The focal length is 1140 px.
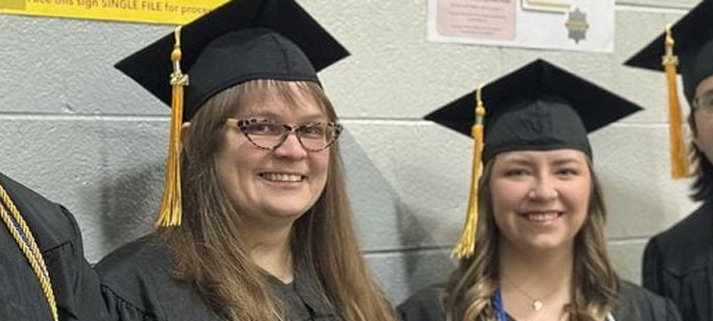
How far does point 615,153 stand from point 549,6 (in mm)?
420

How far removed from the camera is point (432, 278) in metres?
2.63

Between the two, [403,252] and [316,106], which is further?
[403,252]

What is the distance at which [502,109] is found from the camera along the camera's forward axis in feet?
7.60

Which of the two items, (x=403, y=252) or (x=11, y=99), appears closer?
(x=11, y=99)

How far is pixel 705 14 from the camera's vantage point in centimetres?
247

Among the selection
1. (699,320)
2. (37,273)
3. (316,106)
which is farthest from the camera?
(699,320)

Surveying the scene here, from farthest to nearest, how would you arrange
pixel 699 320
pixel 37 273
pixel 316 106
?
pixel 699 320, pixel 316 106, pixel 37 273

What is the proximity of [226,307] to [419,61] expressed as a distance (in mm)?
908

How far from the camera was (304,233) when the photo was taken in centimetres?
211

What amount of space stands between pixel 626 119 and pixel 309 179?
1168 millimetres

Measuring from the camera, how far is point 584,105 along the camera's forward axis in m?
2.40

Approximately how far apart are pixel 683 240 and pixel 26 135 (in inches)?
57.2

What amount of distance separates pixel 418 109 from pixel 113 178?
0.72m

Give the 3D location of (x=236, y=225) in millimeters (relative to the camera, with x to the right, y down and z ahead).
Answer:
(-207, 112, 1970)

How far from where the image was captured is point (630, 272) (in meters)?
2.91

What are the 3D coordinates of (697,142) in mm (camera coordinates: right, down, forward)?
(779, -41, 2582)

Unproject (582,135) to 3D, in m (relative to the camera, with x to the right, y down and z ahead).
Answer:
(0.46, -0.05, 2.29)

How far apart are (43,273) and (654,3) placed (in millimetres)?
1870

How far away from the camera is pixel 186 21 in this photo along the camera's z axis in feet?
7.52

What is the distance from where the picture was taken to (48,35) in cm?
213

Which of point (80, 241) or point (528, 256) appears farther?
point (528, 256)

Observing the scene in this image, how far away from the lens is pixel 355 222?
240 centimetres
